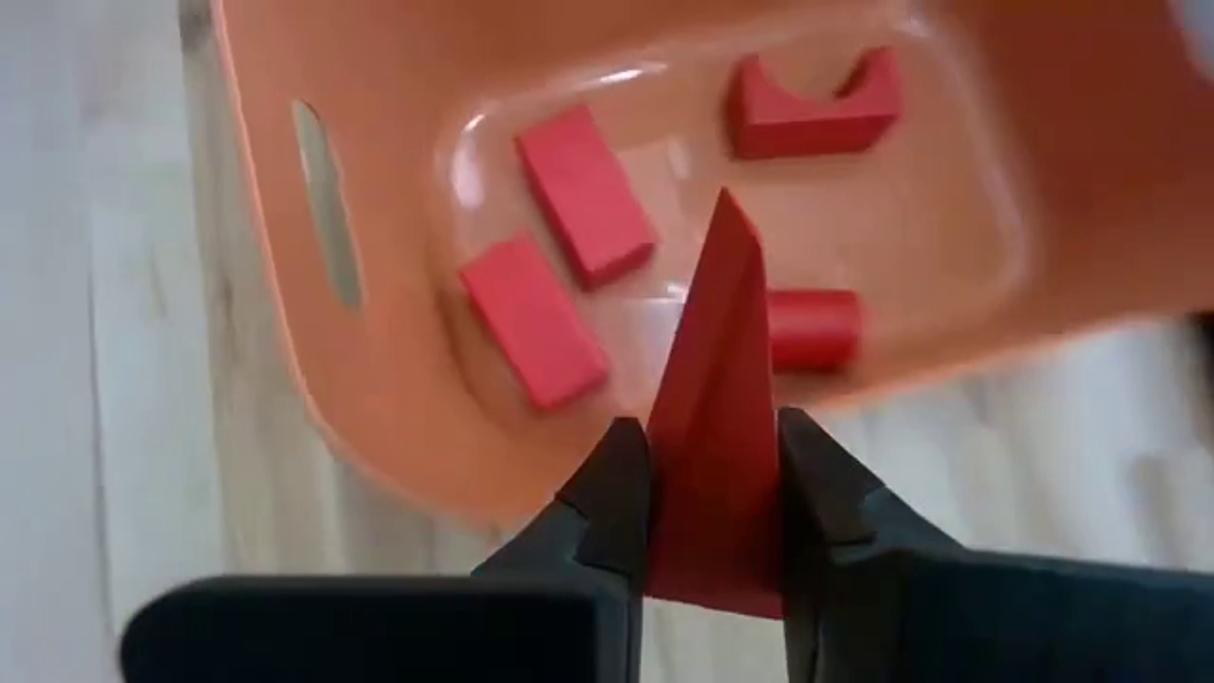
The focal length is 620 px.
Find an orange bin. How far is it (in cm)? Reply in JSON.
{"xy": [1013, 228], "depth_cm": 25.5}
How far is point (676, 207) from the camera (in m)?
0.256
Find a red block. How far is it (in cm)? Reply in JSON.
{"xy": [592, 209], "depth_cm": 22.4}
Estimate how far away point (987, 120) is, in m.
0.261
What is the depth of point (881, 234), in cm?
25.7
